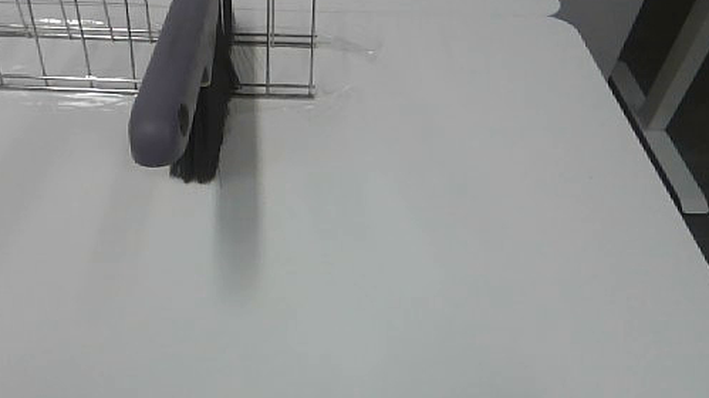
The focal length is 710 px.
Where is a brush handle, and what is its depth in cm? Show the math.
Pixel: (179, 67)
Opposite edges: (148, 66), (199, 85)
Apparent size = sqrt((199 - 148)**2 + (85 - 66)**2) = 54 px
Physical size ~ 2.8 cm
Distance = focal length * physical size / apparent size = 710 * 2.8 / 54 = 36.8 cm
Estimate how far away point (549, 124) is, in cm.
58.2
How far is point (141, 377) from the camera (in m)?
0.407
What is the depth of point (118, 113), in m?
0.573
